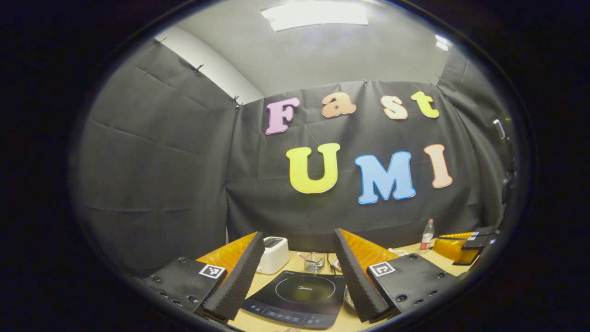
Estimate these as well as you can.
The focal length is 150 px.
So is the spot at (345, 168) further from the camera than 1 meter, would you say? no
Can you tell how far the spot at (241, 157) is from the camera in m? around 1.135 meters
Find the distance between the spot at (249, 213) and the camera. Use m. around 1.004 meters
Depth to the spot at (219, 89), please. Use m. around 1.079 meters
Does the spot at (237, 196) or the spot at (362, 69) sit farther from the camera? the spot at (362, 69)
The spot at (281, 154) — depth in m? around 1.033 meters
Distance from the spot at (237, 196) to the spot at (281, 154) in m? around 0.503 meters
